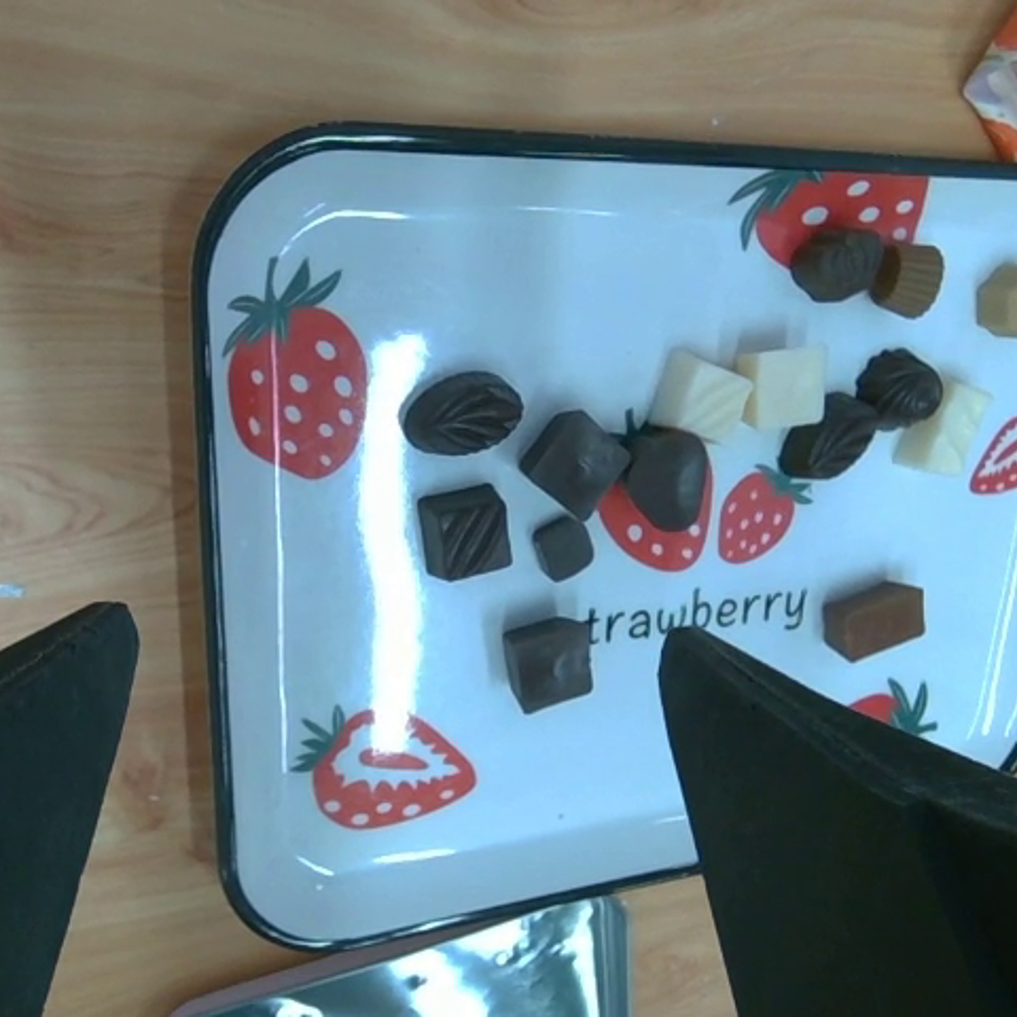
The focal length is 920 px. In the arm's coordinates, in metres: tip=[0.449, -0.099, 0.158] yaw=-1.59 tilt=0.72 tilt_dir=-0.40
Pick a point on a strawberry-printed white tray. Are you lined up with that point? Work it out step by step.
Strawberry-printed white tray: at (416, 255)
Spot straight below the gripper: (261, 485)
Error right in the picture ≈ 0.047 m
Error up in the picture ≈ 0.068 m
Picture right, in the arm's axes = (cos(yaw), sin(yaw)) = (cos(-1.59), sin(-1.59)) = (-0.019, -1.000)
Picture up, in the arm's axes = (-sin(yaw), cos(yaw)) = (1.000, -0.019)
Move = error right × picture right + error up × picture up = 0.047 × (-0.019, -1.000) + 0.068 × (1.000, -0.019) = (0.067, -0.048) m
New position = tip + move = (0.449, -0.099) + (0.067, -0.048) = (0.516, -0.147) m
Distance to move = √(0.067² + (-0.048)²) = 0.082 m
Lined up (within 0.02 m)? 0.082 ≥ 0.02, so no
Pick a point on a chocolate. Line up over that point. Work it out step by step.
Chocolate: at (465, 412)
Spot straight below the gripper: (261, 485)
Error right in the picture ≈ 0.061 m
Error up in the picture ≈ 0.022 m
Picture right, in the arm's axes = (cos(yaw), sin(yaw)) = (cos(-1.59), sin(-1.59)) = (-0.019, -1.000)
Picture up, in the arm's axes = (-sin(yaw), cos(yaw)) = (1.000, -0.019)
Move = error right × picture right + error up × picture up = 0.061 × (-0.019, -1.000) + 0.022 × (1.000, -0.019) = (0.021, -0.061) m
New position = tip + move = (0.449, -0.099) + (0.021, -0.061) = (0.470, -0.160) m
Distance to move = √(0.021² + (-0.061)²) = 0.065 m
Lined up already (within 0.02 m)? 0.065 ≥ 0.02, so no
